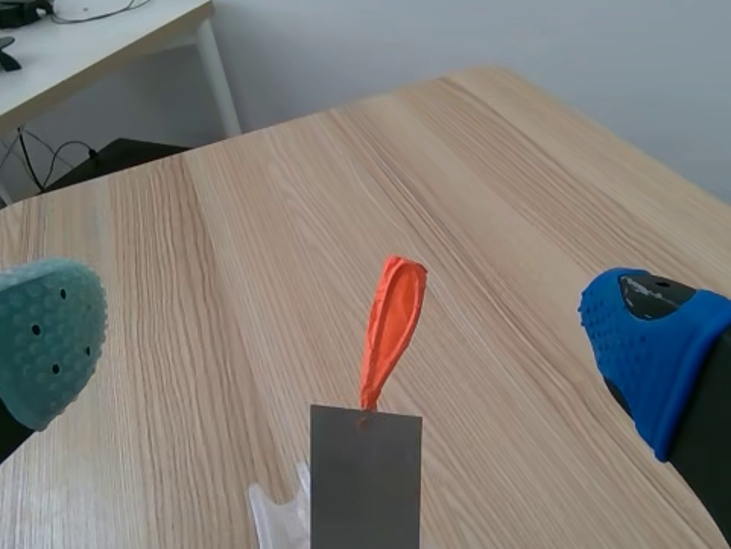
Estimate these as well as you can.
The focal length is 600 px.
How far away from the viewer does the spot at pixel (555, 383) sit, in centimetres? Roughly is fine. 37 cm.
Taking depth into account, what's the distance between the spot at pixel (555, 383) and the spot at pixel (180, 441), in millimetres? About 237 mm apart.
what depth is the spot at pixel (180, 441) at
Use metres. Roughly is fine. I'd estimate 0.38 m.
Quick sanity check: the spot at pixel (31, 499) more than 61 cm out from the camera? No.
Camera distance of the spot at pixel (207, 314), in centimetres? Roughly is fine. Around 46 cm.
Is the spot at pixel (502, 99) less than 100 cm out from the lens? Yes.
